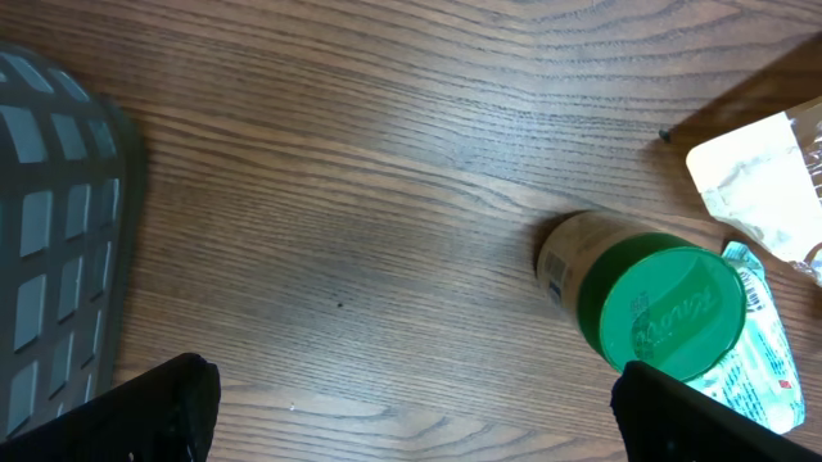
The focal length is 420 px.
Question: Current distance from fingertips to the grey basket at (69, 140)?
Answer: I estimate 16.1 cm.

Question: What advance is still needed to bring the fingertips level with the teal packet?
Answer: 11.4 cm ahead.

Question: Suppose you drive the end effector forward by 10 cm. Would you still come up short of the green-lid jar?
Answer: No.

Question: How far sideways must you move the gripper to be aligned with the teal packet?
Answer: That's 20.5 cm to the right.

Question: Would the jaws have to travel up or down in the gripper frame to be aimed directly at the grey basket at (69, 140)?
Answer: Shift up.

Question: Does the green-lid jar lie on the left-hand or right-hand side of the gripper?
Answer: For the green-lid jar, it's right.

